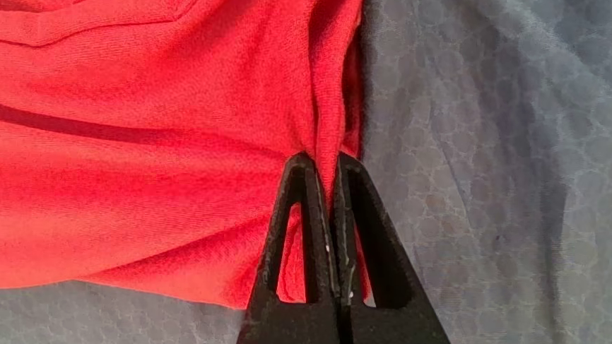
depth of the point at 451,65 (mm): 136
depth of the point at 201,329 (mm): 177
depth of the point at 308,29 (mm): 118
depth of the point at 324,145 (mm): 121
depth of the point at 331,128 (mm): 120
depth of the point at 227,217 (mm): 137
